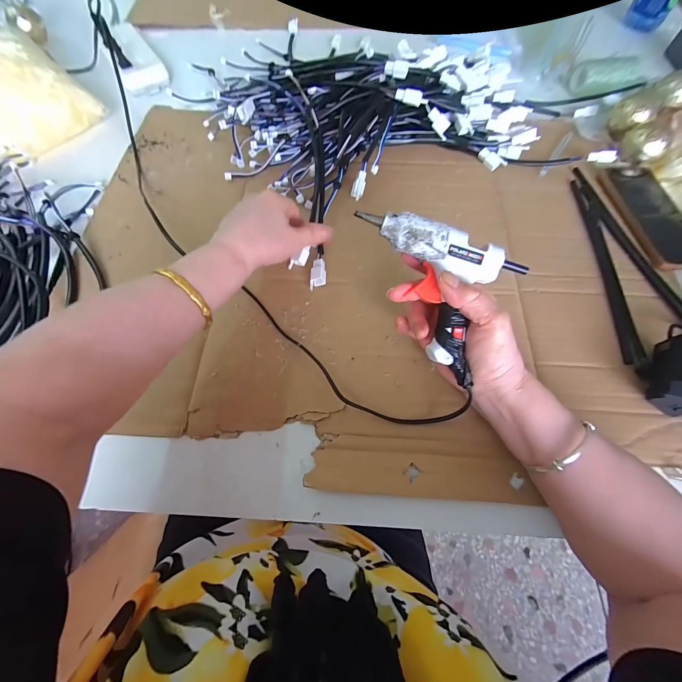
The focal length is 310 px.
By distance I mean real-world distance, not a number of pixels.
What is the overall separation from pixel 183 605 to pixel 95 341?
0.167 metres

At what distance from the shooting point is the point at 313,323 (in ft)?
1.118

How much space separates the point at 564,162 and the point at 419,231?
35.9cm

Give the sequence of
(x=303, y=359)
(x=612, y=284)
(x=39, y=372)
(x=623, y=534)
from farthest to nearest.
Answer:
(x=612, y=284) > (x=303, y=359) > (x=623, y=534) > (x=39, y=372)

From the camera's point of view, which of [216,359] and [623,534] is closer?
[623,534]

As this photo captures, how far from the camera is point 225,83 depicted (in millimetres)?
555

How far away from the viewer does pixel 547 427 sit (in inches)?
9.47

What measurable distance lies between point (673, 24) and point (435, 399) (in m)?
0.998

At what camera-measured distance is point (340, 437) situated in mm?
294

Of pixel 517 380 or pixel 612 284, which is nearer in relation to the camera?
pixel 517 380

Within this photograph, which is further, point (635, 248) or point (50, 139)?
point (50, 139)

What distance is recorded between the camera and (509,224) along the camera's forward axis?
40.8 centimetres

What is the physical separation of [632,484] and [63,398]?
1.235 feet

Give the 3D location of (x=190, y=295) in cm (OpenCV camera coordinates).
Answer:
(-12.0, -3.6, 24.7)

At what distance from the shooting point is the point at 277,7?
0.708 m

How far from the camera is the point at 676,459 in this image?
0.282 meters

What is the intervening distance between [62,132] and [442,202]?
1.912 feet

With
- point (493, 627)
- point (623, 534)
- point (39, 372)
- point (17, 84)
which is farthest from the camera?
point (493, 627)

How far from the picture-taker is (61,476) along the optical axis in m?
0.184

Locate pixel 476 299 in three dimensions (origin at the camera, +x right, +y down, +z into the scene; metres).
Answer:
(0.102, -0.031, 0.234)

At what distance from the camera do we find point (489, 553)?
908mm

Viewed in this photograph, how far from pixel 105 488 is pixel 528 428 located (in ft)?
1.057

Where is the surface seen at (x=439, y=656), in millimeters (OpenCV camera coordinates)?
(58, 188, 185)
